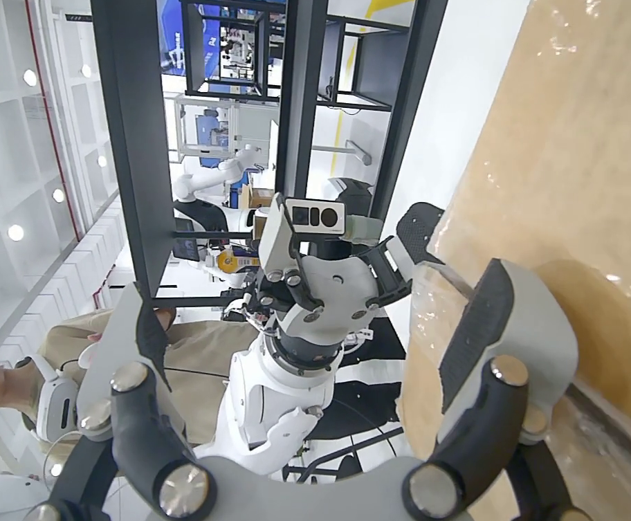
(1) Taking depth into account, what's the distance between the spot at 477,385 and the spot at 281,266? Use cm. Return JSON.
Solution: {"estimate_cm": 14.8}
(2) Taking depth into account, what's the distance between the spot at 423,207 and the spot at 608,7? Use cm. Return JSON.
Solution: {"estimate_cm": 15.9}
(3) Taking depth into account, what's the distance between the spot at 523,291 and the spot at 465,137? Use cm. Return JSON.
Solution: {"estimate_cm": 37.2}
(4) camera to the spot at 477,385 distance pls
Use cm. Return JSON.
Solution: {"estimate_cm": 7.1}
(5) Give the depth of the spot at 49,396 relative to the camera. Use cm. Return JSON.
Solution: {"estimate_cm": 76.3}
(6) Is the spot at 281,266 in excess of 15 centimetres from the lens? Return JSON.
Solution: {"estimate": true}
